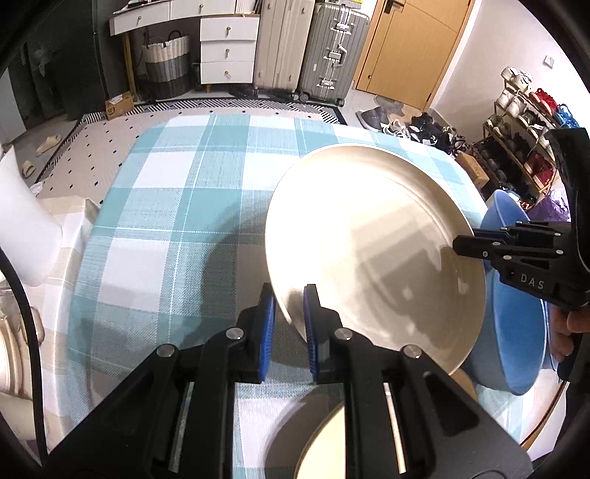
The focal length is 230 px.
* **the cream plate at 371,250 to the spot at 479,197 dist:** 527 mm.
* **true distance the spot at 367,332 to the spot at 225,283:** 155 mm.
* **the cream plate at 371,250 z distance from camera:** 184 mm.
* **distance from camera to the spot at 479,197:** 445 mm.
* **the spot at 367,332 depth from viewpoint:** 149 mm.
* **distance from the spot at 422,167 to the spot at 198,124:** 497 mm.
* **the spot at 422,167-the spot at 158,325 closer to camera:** The spot at 158,325.
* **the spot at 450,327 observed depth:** 154 mm.
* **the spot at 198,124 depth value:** 393 mm.
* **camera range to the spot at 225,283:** 235 mm.
